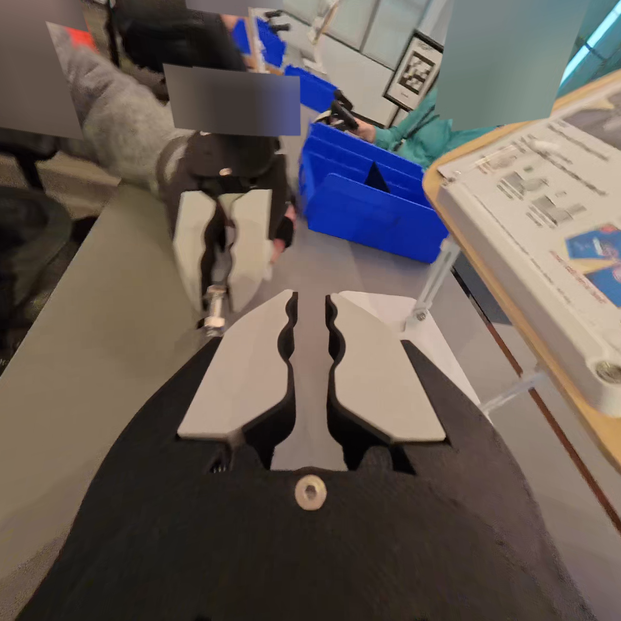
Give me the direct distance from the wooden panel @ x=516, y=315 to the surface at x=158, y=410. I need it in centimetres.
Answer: 21.4cm
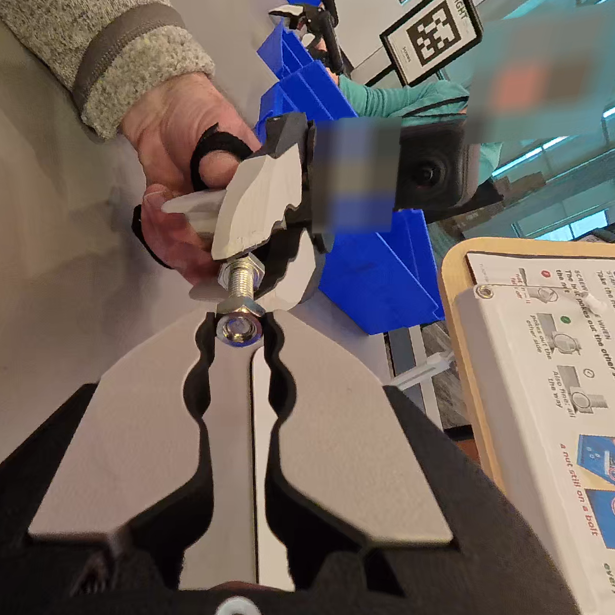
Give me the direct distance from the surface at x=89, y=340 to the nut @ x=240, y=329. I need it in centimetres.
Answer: 14.1cm
